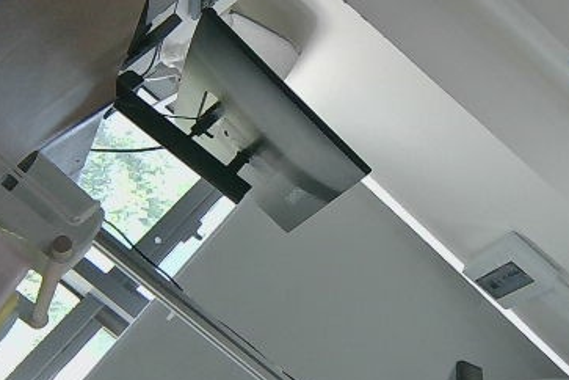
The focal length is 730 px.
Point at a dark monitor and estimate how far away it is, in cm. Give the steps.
Location: (251, 135)
Edge pixels: (182, 76), (318, 211)
Size in the image = sqrt((318 - 182)**2 + (211 - 76)**2) = 192 px
Actual size ~ 30.9 cm
Distance = focal length * actual size / size in the image = 730 * 30.9 / 192 = 117.5 cm
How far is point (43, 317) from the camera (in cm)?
69.9
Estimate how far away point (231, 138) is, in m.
1.222
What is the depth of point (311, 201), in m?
1.214
